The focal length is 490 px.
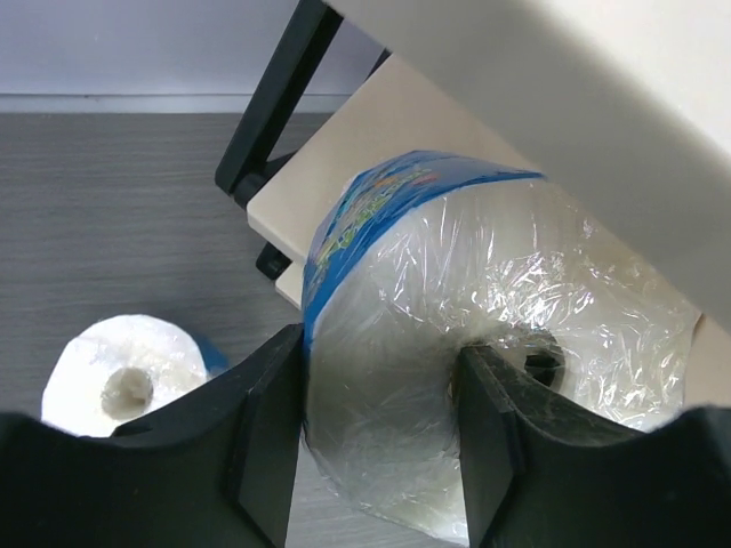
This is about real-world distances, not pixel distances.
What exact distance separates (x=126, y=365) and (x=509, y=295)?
0.309 metres

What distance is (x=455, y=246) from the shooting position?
0.393ft

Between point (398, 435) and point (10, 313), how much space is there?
17.73 inches

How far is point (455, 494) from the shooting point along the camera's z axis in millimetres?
137

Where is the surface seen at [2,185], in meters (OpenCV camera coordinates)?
(-0.335, -0.082, 0.467)

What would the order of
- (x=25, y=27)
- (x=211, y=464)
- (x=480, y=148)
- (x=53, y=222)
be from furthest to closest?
(x=53, y=222), (x=25, y=27), (x=480, y=148), (x=211, y=464)

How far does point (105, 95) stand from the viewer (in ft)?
1.644

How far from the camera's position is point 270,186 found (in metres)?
0.253

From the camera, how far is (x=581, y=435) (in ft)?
0.220

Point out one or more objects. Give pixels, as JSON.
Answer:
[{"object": "top board", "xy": [701, 126]}]

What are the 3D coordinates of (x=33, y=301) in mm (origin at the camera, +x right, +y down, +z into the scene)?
(-295, 25, 449)

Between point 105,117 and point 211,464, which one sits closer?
point 211,464

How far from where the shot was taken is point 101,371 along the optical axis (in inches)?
13.64

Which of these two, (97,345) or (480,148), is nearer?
(480,148)

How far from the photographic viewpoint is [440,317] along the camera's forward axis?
4.81 inches

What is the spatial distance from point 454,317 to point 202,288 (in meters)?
0.385

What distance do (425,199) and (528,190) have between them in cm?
2.6

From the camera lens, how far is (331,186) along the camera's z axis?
25.7 centimetres
